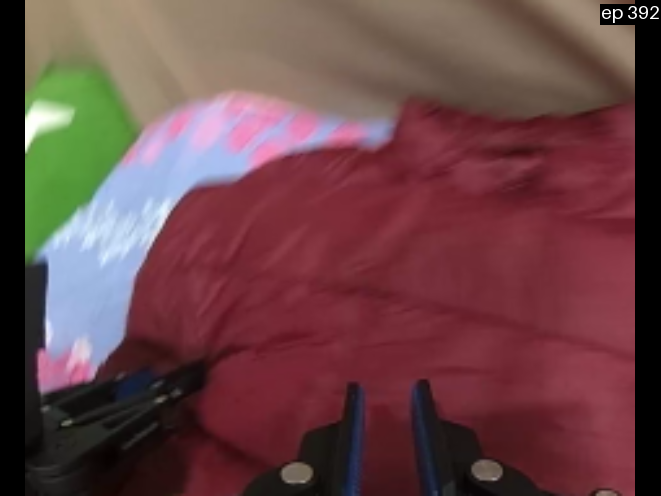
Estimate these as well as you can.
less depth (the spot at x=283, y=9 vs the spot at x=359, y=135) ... The spot at x=283, y=9
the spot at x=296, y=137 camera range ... 41.2 centimetres
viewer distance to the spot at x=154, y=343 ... 28.2 centimetres
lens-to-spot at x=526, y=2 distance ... 20.9 centimetres
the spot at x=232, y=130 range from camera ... 44.0 centimetres
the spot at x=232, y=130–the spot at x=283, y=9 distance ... 16.0 centimetres
